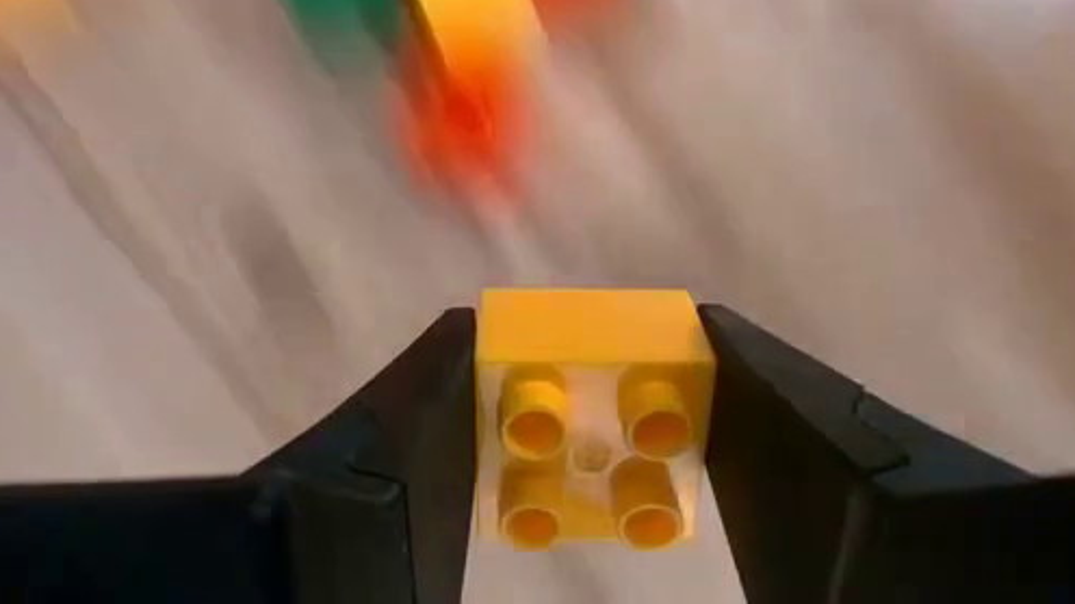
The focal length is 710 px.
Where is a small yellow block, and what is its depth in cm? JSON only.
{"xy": [592, 356], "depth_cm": 9.0}
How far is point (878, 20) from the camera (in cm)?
23.7
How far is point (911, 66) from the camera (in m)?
0.236
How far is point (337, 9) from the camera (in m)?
0.218
